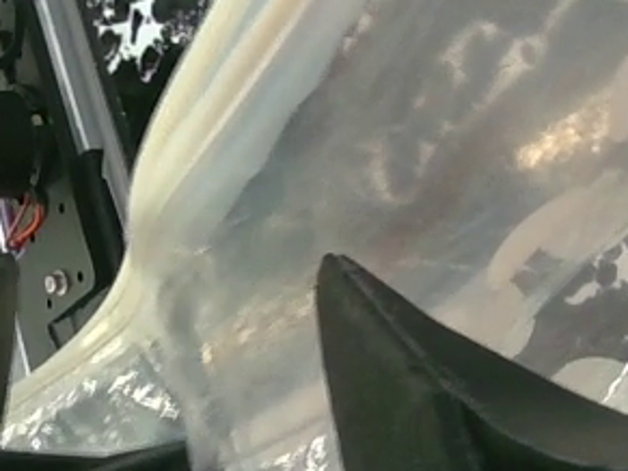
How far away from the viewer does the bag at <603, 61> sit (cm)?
Maybe 24.7 centimeters.

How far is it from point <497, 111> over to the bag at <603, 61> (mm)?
About 35 millimeters apart.

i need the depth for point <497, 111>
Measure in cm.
Maybe 27.1 centimeters.

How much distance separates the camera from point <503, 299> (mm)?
Somewhere near 277 millimeters.

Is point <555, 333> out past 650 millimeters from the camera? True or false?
false

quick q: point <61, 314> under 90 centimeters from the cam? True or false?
true

